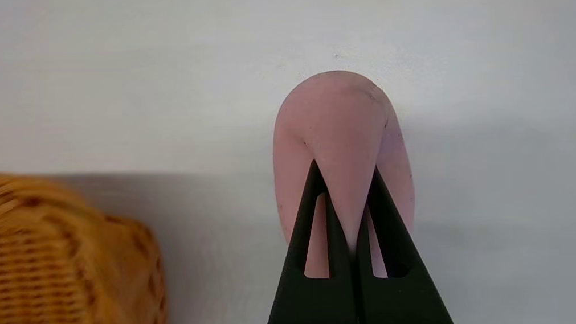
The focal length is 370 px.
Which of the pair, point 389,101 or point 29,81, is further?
point 29,81

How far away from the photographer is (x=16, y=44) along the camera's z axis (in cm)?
25.0

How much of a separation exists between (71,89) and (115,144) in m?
0.045

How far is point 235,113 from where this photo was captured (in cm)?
23.0

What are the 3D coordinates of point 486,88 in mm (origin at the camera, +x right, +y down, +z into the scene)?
(114, -42, 206)

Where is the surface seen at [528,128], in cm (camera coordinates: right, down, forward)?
(13.8, -1.9, 20.4)

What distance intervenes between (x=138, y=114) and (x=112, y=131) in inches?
0.85

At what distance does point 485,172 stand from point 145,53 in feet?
0.718

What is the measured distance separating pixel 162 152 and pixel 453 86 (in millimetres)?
182

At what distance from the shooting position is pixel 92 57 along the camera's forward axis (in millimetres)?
242

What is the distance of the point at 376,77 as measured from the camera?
0.707ft

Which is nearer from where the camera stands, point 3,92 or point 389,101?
point 389,101

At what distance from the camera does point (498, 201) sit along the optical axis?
20.9 centimetres

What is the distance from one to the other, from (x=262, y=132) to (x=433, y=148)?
0.103 m

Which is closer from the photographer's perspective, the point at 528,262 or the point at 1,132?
the point at 528,262

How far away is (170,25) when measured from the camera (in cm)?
23.3

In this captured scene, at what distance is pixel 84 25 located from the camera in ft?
0.793

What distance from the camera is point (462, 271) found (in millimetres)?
215

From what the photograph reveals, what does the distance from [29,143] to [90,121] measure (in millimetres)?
47

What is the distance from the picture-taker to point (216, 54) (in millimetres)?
229

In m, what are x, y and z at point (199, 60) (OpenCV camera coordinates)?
(-0.054, -0.062, 0.231)
